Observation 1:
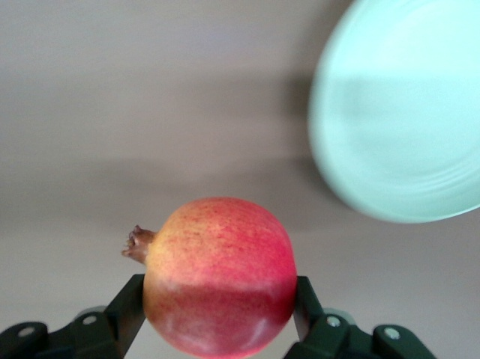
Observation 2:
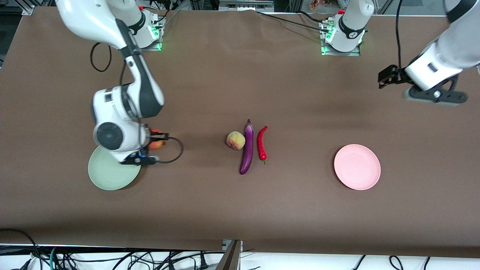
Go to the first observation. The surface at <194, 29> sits 219 mm from the camera.
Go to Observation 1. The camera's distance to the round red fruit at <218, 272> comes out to 113 mm.
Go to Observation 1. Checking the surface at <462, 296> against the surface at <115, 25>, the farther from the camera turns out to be the surface at <462, 296>.
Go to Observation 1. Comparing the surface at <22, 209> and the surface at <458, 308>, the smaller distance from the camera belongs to the surface at <22, 209>.
